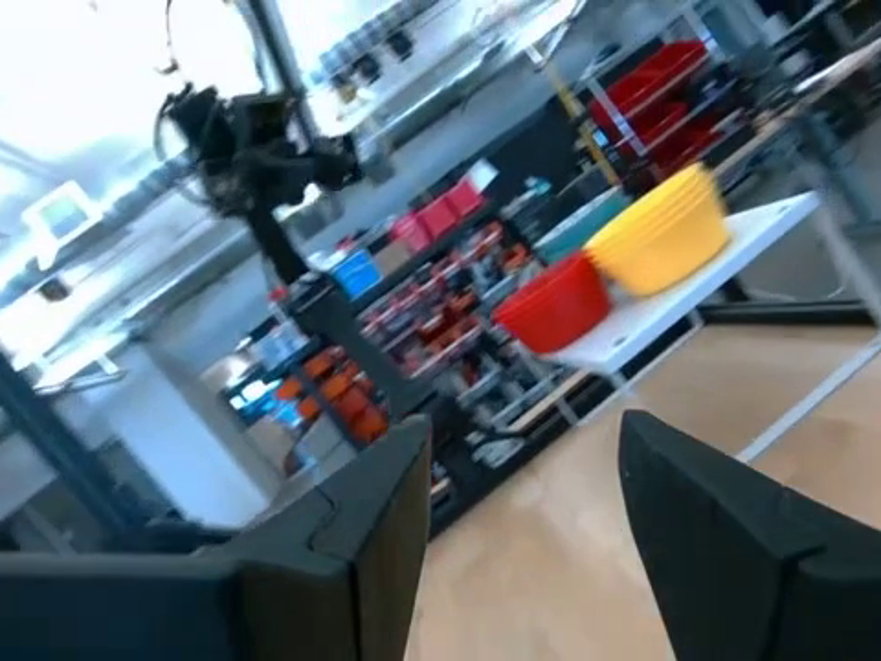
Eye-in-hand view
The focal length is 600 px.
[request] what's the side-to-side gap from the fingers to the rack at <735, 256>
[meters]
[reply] Right: 0.198 m.
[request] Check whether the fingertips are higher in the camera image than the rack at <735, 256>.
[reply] No.
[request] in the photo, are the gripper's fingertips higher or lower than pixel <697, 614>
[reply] Higher.
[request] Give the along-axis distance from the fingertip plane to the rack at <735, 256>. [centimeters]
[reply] 35.5 cm.
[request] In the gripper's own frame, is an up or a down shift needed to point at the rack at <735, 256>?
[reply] Down.
